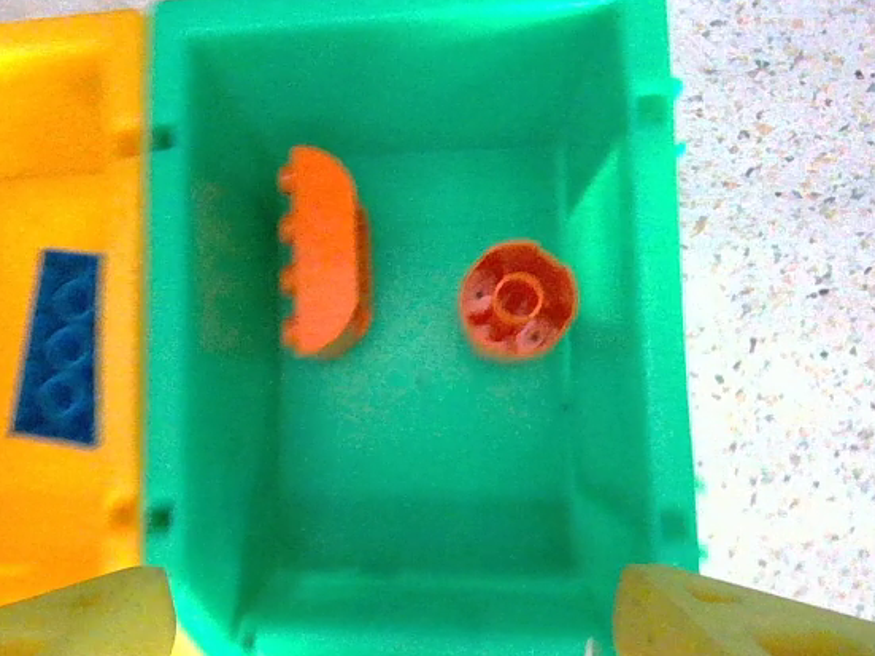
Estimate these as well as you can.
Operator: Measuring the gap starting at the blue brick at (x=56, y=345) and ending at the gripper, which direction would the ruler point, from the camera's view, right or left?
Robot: right
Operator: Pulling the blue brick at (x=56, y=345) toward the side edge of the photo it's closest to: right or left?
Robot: left
